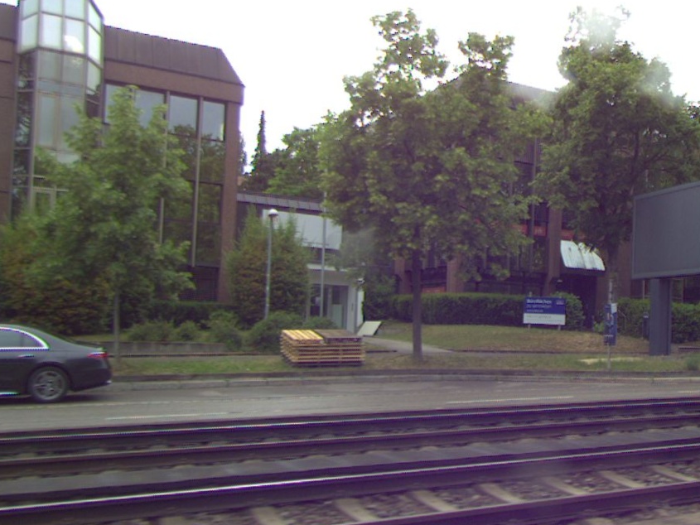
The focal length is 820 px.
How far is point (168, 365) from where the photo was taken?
2063 centimetres

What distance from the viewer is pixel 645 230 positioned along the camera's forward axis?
85.4 feet

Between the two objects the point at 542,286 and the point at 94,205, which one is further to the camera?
the point at 542,286

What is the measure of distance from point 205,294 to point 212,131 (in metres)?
9.22

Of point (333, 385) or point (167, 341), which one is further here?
point (167, 341)

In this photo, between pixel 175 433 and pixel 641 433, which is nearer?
pixel 641 433

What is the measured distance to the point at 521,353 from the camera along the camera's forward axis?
2377cm

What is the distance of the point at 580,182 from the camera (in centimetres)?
2764

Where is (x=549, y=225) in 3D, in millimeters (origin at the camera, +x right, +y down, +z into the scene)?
(9415, -1683, 37661)

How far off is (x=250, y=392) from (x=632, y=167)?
17.2 metres

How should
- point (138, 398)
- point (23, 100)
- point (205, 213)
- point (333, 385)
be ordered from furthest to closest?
point (205, 213)
point (23, 100)
point (333, 385)
point (138, 398)

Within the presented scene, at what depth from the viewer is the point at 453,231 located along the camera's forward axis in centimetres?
2167

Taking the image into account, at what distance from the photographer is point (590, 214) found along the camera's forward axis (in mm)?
29864

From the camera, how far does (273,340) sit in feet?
85.0

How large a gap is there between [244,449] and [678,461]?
4333mm

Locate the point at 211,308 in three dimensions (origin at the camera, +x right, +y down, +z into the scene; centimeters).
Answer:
(-497, 165, 3111)

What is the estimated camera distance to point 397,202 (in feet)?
70.5

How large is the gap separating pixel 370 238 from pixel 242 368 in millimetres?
4701

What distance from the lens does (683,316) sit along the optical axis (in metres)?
32.9

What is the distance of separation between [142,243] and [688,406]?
43.9ft

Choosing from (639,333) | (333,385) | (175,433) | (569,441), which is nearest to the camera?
(569,441)

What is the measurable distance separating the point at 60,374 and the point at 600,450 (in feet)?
40.1

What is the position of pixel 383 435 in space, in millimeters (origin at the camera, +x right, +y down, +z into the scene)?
(382, 1824, 8926)
